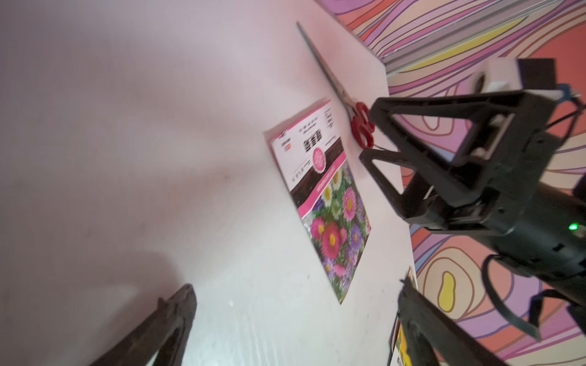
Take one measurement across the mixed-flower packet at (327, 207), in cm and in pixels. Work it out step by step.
True span ≈ 17.1 cm
Endpoints: (299, 120), (351, 279)
Apparent span = √((351 − 299)² + (279 − 120)²) = 167 px
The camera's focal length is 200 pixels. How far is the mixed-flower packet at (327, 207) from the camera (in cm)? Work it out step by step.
Distance = focal length × true span / apparent span = 200 × 17.1 / 167 = 20.5 cm
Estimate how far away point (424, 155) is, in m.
0.132
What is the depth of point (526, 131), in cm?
11.2
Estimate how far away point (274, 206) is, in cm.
15.3
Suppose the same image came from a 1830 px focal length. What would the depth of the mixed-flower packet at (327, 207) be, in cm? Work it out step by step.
Distance = focal length × true span / apparent span = 1830 × 17.1 / 167 = 187.4 cm
